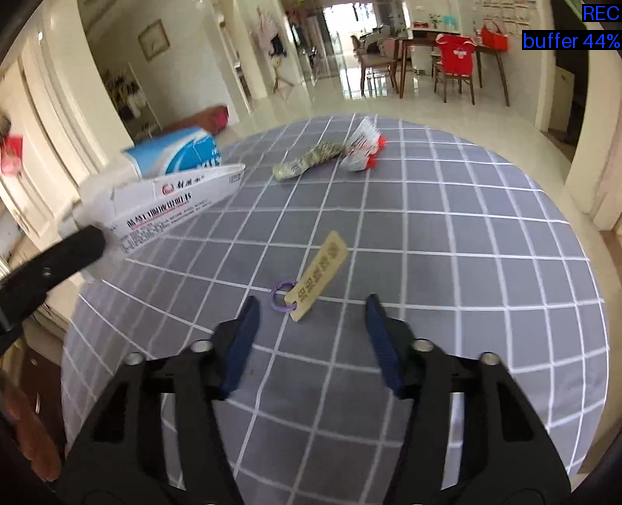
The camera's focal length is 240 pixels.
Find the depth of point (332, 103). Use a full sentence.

The camera sees point (332, 103) at a depth of 238.0cm.

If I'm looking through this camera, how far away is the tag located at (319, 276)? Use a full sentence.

Along the camera's viewing axis, the tag located at (319, 276) is 12.4cm out.

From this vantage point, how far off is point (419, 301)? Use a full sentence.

The distance between the lens and point (419, 301) is 11.8cm.

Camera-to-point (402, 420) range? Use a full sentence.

Point (402, 420) appears at a camera distance of 8.0cm.

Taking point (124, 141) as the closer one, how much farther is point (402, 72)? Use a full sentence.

Along the optical axis, point (402, 72) is offset behind point (124, 141) by 79.4cm.

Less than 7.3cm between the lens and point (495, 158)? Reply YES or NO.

NO

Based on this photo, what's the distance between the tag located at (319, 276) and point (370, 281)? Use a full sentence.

The tag located at (319, 276) and point (370, 281) sit about 3.3cm from each other.

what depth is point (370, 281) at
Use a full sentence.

As far as I can tell, point (370, 281) is 13.5cm from the camera.

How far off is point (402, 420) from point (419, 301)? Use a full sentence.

The estimated distance from point (402, 420) to point (419, 301) is 6.4cm.

